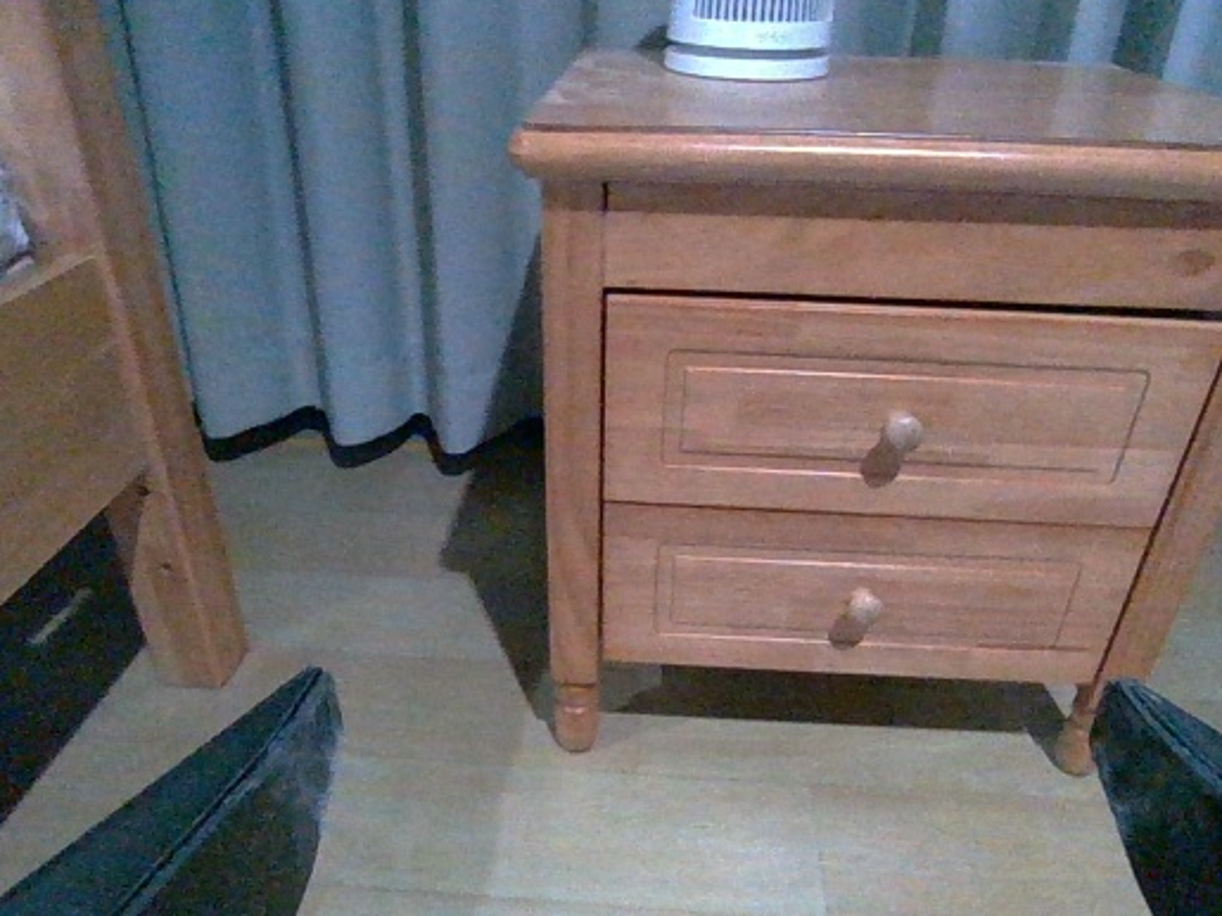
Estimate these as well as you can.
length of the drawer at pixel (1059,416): 35.2 centimeters
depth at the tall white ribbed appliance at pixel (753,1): 62.9 centimeters
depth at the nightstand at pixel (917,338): 54.8 centimeters
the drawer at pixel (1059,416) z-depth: 56.5 centimeters
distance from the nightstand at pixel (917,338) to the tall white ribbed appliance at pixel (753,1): 26.8 centimeters
